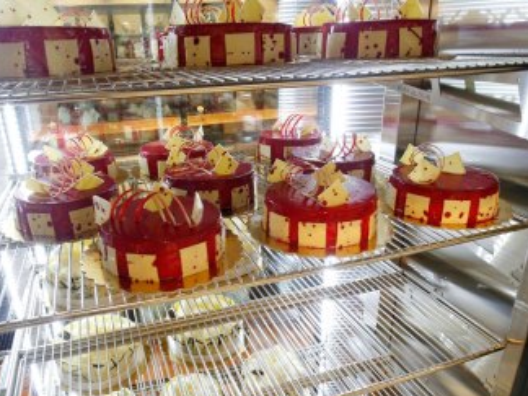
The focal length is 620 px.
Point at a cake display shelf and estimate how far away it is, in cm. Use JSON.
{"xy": [171, 80], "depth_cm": 75.9}
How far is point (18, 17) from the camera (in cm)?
86.6
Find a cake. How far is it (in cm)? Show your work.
Location: (160, 240)
Edge pixels: (100, 232), (224, 246)
Apparent span = sqrt((224 - 100)^2 + (246 - 232)^2) = 125 px
Actual span: about 16.6 cm
Depth = focal length * actual span / apparent span = 620 * 16.6 / 125 = 82.3 cm
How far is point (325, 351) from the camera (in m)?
1.213
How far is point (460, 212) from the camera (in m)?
0.930
